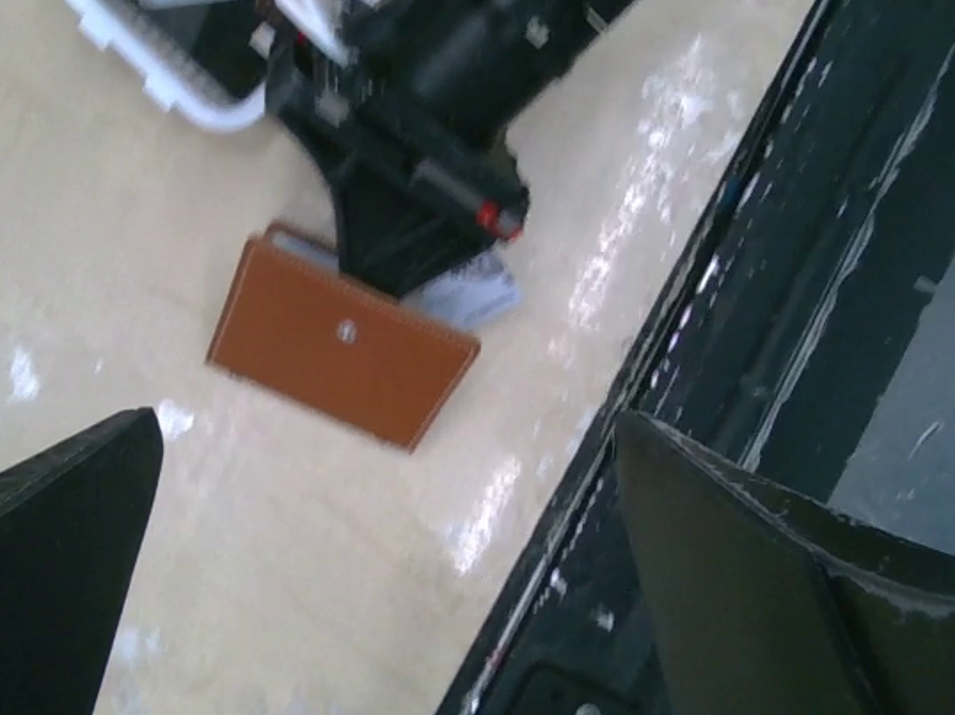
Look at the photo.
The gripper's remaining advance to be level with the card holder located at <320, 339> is 123 mm.
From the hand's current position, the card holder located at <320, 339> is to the left.
